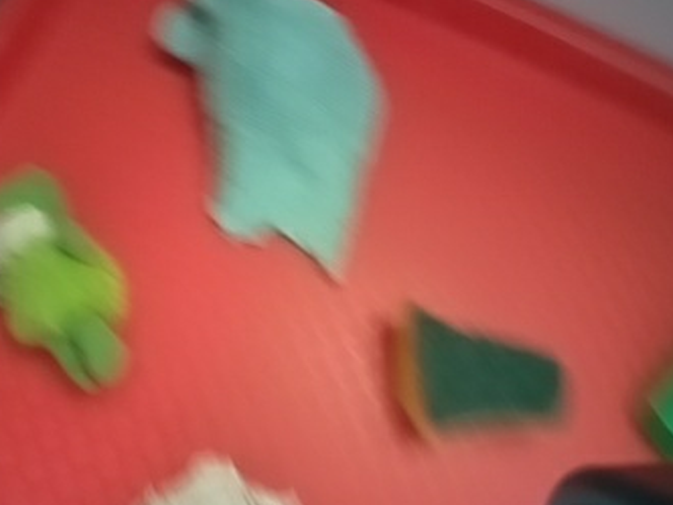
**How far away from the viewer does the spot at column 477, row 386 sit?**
21.7 centimeters

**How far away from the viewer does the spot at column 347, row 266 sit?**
25.0 centimeters

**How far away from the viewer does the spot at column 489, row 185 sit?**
26.7 centimeters

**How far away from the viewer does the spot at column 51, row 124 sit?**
24.8 centimeters

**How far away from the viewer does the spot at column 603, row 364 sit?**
25.5 centimeters

